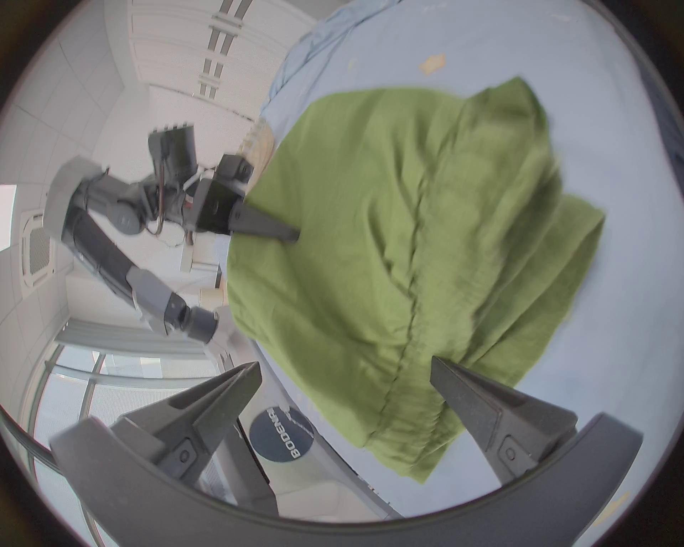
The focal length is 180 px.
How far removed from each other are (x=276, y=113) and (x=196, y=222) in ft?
2.28

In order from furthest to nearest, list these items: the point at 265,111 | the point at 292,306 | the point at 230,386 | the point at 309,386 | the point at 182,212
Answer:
the point at 265,111, the point at 182,212, the point at 292,306, the point at 309,386, the point at 230,386

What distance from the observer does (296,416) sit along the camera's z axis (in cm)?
20.2

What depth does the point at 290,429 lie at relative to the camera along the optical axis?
0.597ft

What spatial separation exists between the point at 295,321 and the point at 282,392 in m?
0.18

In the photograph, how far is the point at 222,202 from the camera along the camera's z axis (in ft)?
0.50

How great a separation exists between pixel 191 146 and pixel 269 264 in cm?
17.6

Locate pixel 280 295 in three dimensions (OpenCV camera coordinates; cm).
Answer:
(-4.9, 1.7, 14.5)

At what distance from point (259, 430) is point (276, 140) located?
1.899 ft

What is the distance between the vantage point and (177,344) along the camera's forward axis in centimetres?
236.7

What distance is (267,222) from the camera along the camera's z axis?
0.16m

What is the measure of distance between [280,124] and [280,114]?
10.7 cm

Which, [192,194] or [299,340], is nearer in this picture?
[299,340]

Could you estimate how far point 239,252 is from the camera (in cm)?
16.3

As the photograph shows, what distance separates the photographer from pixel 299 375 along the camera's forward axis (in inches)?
4.58

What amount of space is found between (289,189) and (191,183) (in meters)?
0.12

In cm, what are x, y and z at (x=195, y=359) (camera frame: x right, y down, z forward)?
(-238.0, 138.8, 234.4)

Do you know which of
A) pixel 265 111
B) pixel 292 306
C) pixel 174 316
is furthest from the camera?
pixel 265 111

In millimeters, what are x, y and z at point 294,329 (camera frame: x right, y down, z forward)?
(-35, 41, 133)

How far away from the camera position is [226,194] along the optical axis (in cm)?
15.3

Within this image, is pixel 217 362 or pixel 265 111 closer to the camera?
pixel 217 362

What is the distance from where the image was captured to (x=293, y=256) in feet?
0.55

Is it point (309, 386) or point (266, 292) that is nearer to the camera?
point (309, 386)
